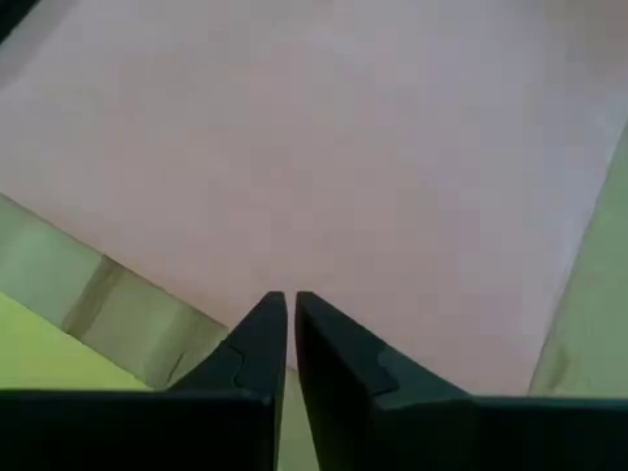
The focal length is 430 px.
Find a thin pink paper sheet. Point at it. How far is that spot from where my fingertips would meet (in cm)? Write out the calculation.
Where the fingertips would meet: at (292, 313), depth ≈ 11.0 cm
Thin pink paper sheet: at (347, 149), depth ≈ 19.3 cm
Forward = object depth - fingertip depth = 19.3 - 11.0 = 8.3 cm
Right of the fingertips ≈ 3.3 cm
Down from the fingertips ≈ -6.0 cm
Straight-line distance = √(forward² + right² + down²) = √(8.3² + 3.3² + (-6.0)²) = 10.8 cm
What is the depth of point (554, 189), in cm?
17.1
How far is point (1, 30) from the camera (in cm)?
25.3
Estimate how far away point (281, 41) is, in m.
0.223
